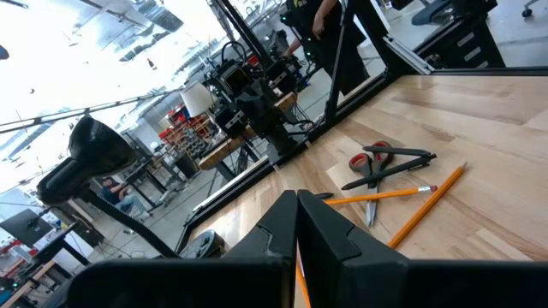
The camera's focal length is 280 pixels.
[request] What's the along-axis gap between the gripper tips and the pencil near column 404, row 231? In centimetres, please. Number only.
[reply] 17
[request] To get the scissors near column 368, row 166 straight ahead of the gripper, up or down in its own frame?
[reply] down
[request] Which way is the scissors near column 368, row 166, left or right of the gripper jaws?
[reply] right
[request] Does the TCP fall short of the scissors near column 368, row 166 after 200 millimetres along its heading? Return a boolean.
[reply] True
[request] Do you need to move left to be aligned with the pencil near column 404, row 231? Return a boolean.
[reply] False
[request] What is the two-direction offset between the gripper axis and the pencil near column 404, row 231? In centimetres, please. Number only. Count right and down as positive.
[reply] [14, 13]
